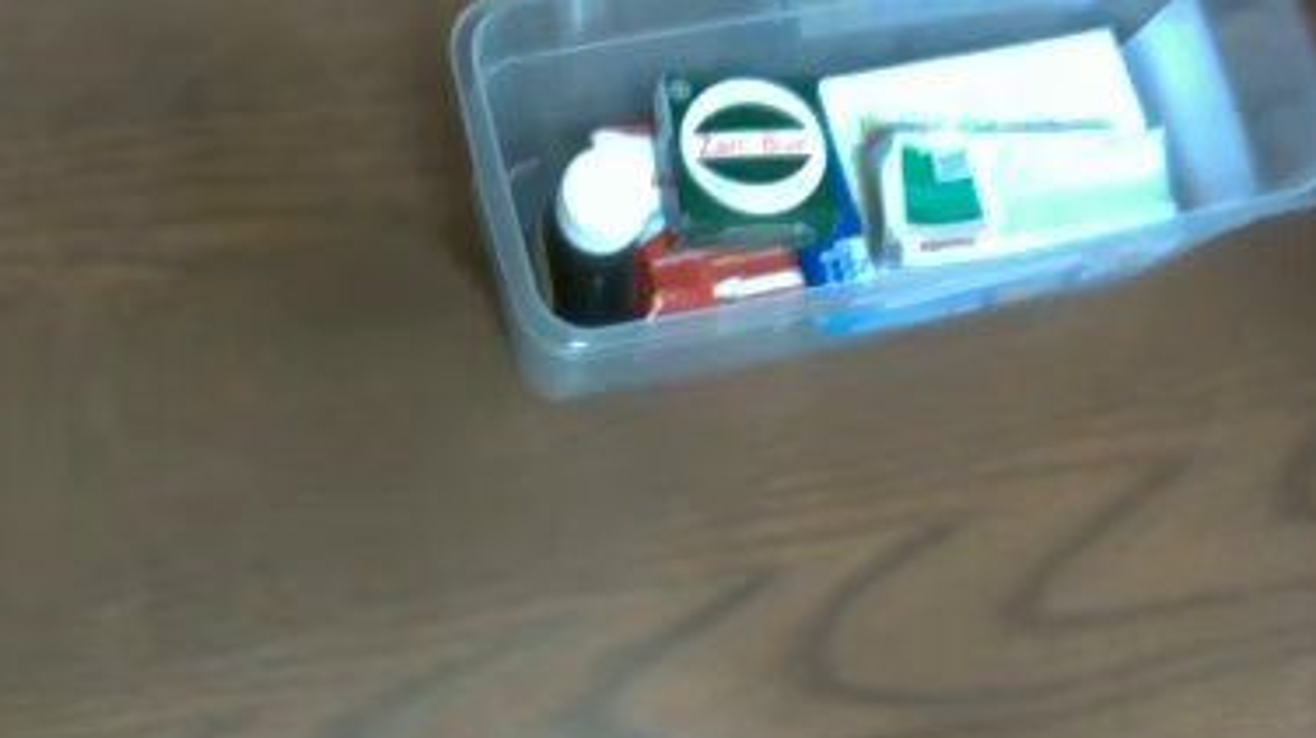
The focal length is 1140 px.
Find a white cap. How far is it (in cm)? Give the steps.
Pixel: (610, 201)
Edge pixels: (609, 145), (609, 253)
Apparent span = 253 − 145 = 108 px
True span ≈ 3.4 cm
Depth = focal length × true span / apparent span = 1140 × 3.4 / 108 = 35.9 cm
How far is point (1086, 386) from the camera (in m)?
0.498
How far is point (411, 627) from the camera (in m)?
0.451
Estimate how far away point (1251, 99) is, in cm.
43.6
